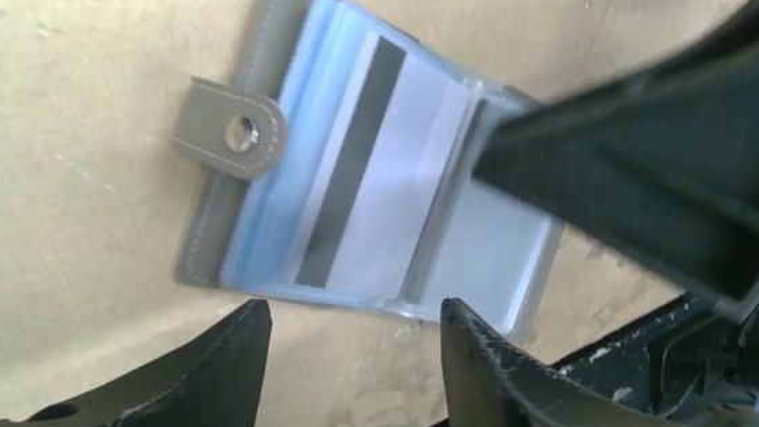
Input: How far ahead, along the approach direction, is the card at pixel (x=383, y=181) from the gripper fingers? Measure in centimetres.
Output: 5.4 cm
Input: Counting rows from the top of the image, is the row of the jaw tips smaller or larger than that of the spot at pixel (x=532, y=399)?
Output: smaller
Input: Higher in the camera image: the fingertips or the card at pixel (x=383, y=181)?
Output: the card at pixel (x=383, y=181)
